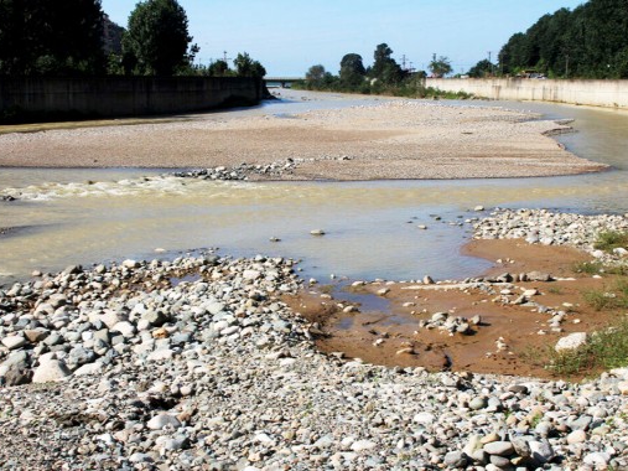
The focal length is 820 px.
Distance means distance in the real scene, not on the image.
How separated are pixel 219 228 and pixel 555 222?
749 cm

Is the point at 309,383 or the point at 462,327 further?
the point at 462,327

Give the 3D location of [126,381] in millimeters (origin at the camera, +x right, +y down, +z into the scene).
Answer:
(-1967, 1531, 8703)

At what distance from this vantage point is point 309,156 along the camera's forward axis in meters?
32.7

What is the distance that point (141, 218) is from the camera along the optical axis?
1996cm

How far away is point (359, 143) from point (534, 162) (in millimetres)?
10235

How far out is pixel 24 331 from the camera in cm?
1045

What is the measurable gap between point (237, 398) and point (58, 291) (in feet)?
19.3

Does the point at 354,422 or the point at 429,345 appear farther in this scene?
the point at 429,345

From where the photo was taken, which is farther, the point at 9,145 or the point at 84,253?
the point at 9,145

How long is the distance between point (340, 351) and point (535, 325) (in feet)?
8.90

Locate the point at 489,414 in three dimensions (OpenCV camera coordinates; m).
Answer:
(1.57, 1.60, 7.27)

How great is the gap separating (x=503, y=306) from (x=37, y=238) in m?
10.5

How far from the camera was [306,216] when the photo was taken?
66.8ft

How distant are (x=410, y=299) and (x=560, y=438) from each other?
5.61 m

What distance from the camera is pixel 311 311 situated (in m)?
11.7

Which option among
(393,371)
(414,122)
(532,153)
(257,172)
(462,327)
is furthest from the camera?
(414,122)

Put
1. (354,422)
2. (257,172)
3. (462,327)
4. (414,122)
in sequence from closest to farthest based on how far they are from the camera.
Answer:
(354,422)
(462,327)
(257,172)
(414,122)

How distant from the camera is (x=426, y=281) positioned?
520 inches

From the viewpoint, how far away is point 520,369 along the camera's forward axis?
917 centimetres

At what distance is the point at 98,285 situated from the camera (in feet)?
43.2

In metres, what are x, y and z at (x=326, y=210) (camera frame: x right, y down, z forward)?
(0.32, -0.66, 21.25)

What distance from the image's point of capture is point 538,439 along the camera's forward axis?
263 inches
